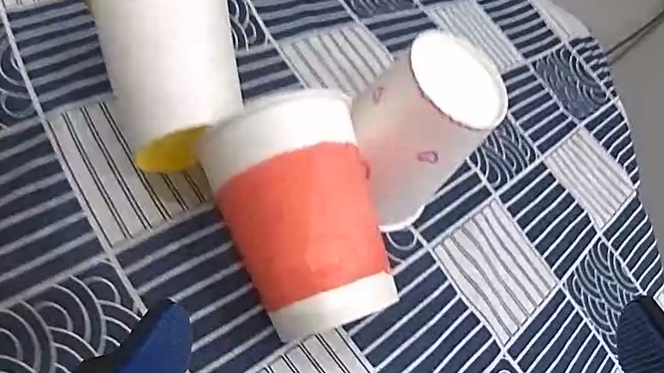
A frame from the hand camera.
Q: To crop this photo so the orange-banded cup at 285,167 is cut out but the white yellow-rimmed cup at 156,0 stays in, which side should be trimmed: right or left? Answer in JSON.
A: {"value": "right"}
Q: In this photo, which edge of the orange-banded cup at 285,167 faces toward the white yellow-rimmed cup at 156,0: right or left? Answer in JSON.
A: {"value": "left"}
